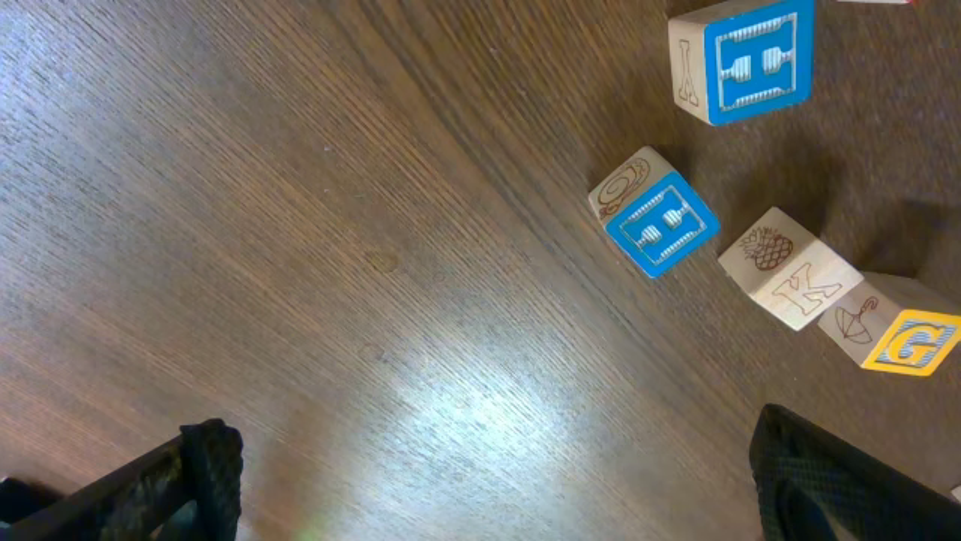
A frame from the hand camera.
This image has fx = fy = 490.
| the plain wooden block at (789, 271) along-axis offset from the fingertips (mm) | 86 |
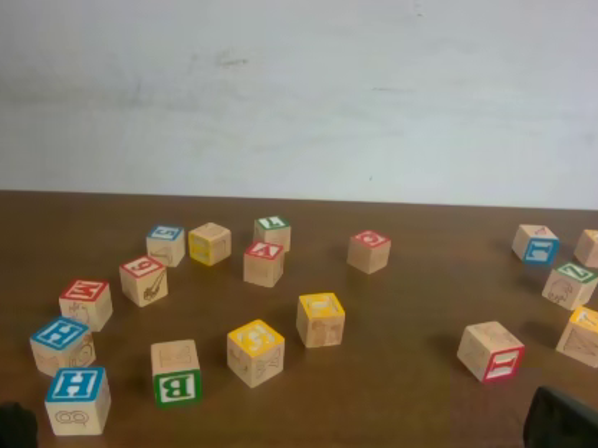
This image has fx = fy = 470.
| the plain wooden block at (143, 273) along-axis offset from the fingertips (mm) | 284 |
